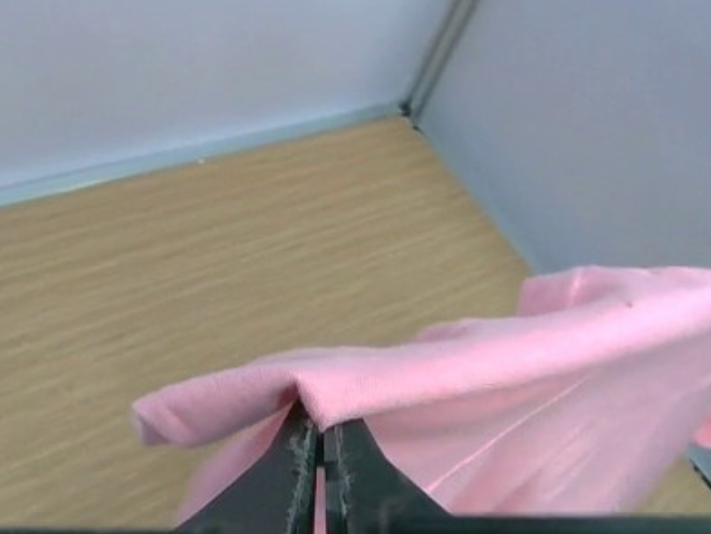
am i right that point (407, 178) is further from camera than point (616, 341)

yep

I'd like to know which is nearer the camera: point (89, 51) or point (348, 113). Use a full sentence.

Of point (89, 51) and point (348, 113), the shallower in depth is point (89, 51).

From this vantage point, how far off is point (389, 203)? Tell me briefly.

The photo places point (389, 203) at a depth of 37.3 inches.

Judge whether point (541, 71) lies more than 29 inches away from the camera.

yep

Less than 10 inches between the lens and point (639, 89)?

nope

